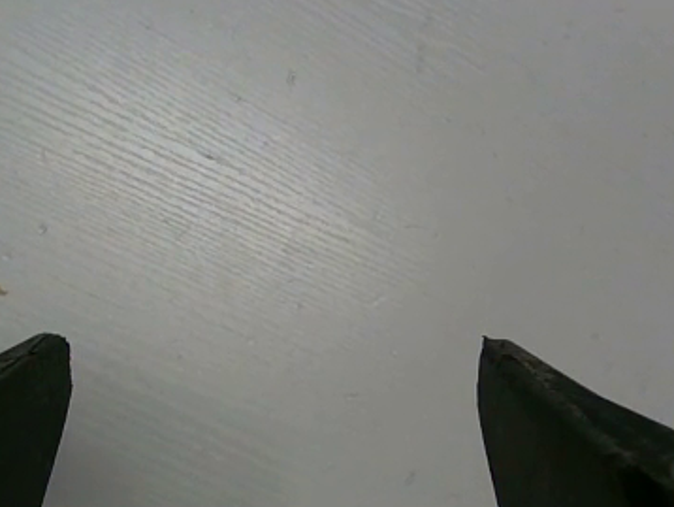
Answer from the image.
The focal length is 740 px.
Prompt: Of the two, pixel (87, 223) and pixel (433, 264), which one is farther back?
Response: pixel (433, 264)

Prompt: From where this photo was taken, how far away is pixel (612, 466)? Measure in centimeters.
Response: 8.6 centimetres

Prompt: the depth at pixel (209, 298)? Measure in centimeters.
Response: 31.3 centimetres

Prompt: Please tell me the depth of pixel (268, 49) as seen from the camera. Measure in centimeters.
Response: 32.5 centimetres

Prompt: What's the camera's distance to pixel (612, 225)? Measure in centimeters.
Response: 38.7 centimetres

